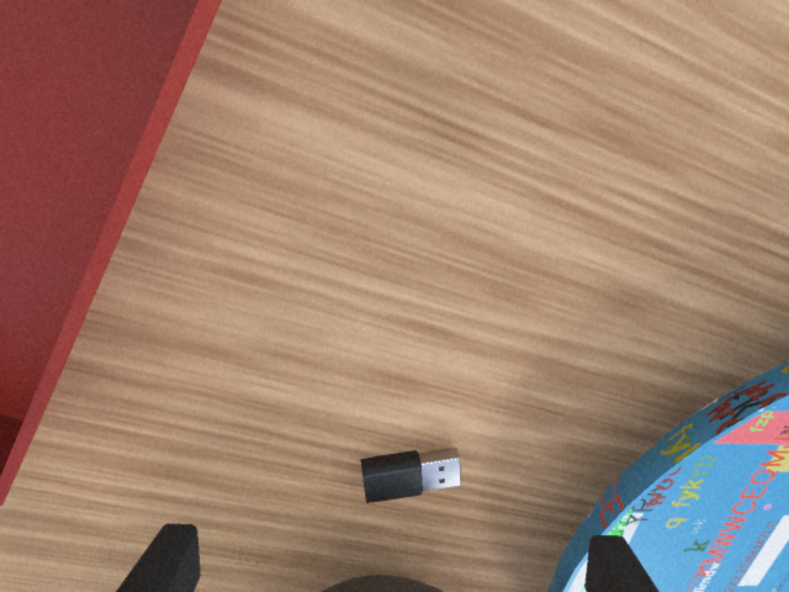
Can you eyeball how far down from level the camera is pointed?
57°

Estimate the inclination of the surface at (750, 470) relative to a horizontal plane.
0°

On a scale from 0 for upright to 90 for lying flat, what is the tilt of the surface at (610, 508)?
9°

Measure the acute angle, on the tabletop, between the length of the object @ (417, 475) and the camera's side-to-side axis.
4°

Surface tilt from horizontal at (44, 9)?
0°

